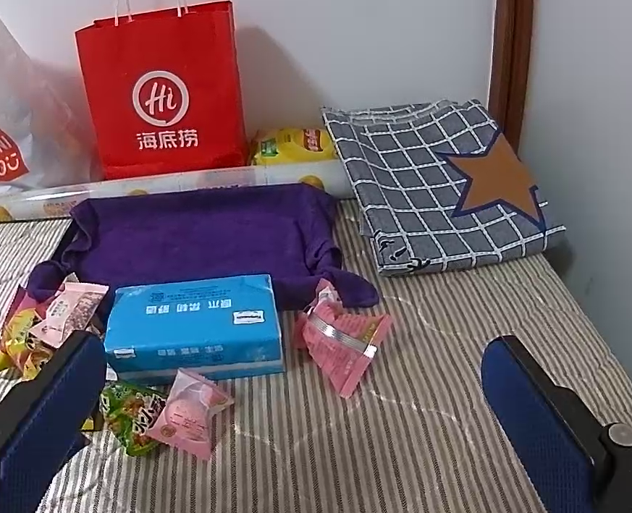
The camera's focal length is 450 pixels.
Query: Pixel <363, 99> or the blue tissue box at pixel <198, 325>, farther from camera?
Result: pixel <363, 99>
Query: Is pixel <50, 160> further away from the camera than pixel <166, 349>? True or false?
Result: true
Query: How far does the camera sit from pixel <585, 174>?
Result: 573 mm
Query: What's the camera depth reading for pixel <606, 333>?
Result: 549 mm
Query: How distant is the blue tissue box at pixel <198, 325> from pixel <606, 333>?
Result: 558 mm
